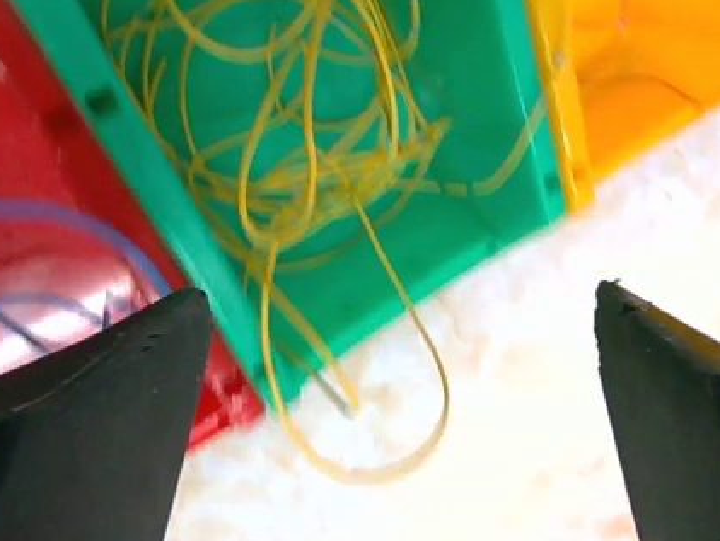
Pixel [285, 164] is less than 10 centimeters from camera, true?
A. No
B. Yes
A. No
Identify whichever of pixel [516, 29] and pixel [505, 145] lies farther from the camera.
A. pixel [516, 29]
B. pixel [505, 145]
B. pixel [505, 145]
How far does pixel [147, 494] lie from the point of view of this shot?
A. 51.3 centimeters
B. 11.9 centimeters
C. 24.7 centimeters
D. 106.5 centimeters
B. 11.9 centimeters
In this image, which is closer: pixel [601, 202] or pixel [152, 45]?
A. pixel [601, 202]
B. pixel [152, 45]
B. pixel [152, 45]
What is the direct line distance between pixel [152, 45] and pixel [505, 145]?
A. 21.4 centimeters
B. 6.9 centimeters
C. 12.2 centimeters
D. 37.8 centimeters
C. 12.2 centimeters
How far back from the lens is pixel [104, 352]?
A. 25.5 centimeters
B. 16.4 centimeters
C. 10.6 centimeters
C. 10.6 centimeters
